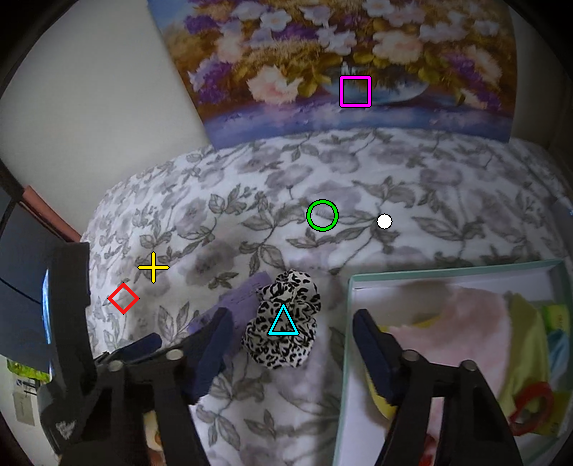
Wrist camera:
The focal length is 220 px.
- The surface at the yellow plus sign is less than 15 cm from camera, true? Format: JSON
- {"estimate": false}
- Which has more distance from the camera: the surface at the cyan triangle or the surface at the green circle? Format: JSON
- {"estimate": "surface at the green circle"}
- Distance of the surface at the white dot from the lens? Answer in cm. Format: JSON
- {"estimate_cm": 22}
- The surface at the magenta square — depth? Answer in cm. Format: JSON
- {"estimate_cm": 26}
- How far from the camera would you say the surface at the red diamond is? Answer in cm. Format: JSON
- {"estimate_cm": 26}
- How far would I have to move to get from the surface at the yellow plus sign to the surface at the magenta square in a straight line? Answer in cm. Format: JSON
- {"estimate_cm": 40}
